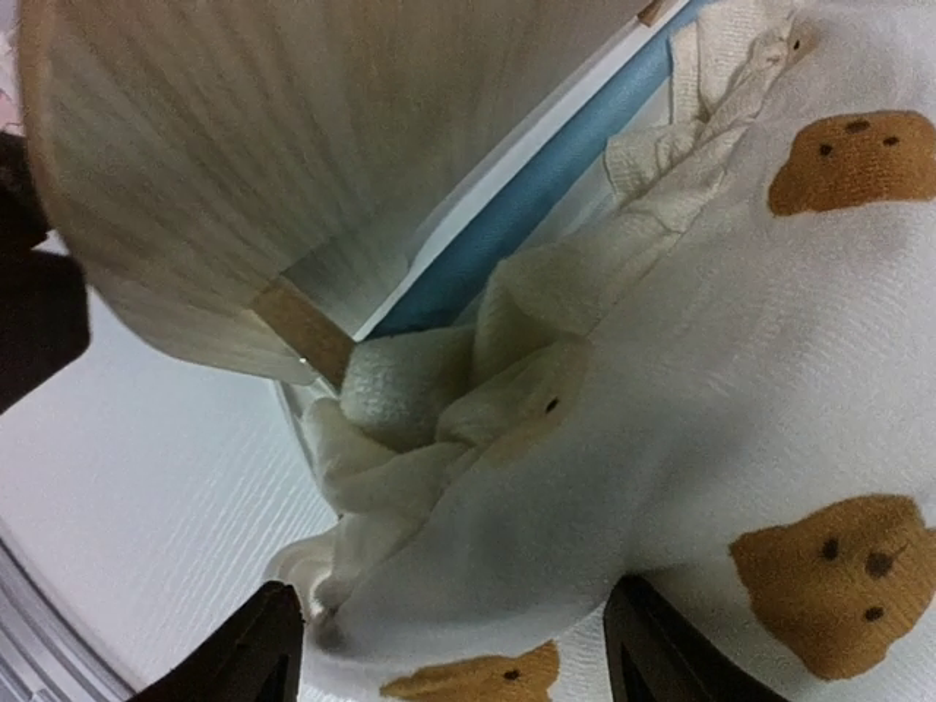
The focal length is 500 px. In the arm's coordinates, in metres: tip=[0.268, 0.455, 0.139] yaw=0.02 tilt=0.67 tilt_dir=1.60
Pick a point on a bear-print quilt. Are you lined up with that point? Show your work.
Bear-print quilt: pixel (702, 366)
Going straight down, the gripper lands at: (454, 608)
Gap right in the picture ~ 0.040 m
Gap up in the picture ~ 0.043 m
Picture right, in the arm's axes = (cos(yaw), sin(yaw)) = (cos(0.02), sin(0.02)) = (1.000, 0.020)
Picture up, in the arm's axes = (-sin(yaw), cos(yaw)) = (-0.020, 1.000)
Move = gap right * picture right + gap up * picture up = 0.040 * (1.000, 0.020) + 0.043 * (-0.020, 1.000) = (0.039, 0.044) m
New position = tip + move = (0.268, 0.455) + (0.039, 0.044) = (0.307, 0.499) m
Distance to move = sqrt(0.039**2 + 0.044**2) = 0.059 m
Lined up (within 0.02 m)? 0.059 >= 0.02, so no
